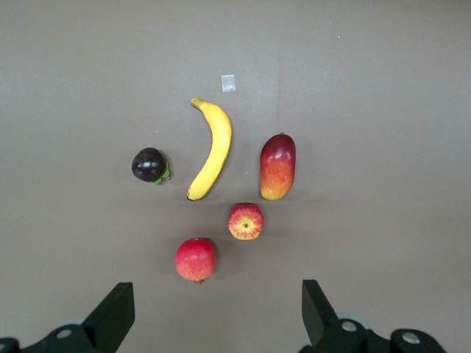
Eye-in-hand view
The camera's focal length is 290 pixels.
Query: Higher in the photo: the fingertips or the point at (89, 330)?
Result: the fingertips
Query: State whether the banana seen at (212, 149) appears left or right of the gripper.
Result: left
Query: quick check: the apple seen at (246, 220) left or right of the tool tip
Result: right
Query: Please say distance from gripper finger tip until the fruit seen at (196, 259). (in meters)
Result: 0.368
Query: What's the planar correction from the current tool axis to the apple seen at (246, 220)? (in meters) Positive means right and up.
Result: 0.024, -0.041
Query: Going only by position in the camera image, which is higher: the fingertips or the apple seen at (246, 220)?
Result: the apple seen at (246, 220)
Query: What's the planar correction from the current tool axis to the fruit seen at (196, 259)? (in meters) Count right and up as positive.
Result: -0.066, -0.114
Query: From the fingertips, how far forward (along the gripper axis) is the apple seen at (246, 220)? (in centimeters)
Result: 33.9
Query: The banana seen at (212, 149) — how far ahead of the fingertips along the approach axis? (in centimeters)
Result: 36.0
